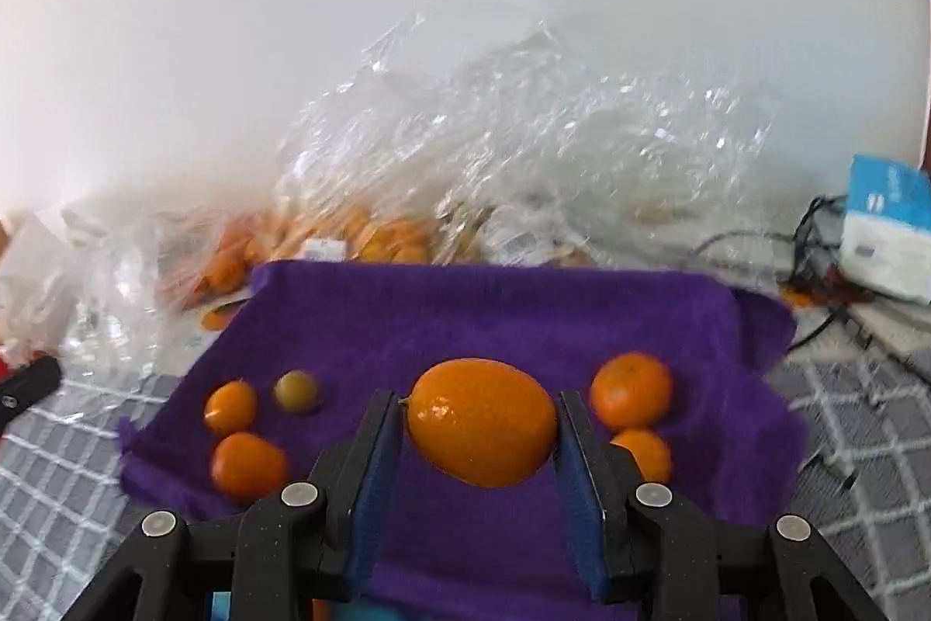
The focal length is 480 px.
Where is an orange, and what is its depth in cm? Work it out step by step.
Location: (482, 421)
Opposite edges: (414, 387), (548, 454)
Span in the image = sqrt((548 - 414)**2 + (454 - 387)**2) = 150 px
Real span ~ 3.4 cm
Distance = focal length * real span / span in the image = 480 * 3.4 / 150 = 10.9 cm
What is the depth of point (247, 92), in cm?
42.7
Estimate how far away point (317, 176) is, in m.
0.41
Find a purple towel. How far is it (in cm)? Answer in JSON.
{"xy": [482, 561], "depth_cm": 19.0}
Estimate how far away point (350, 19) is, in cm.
37.6
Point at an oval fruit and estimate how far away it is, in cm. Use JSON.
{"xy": [232, 407], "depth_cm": 26.2}
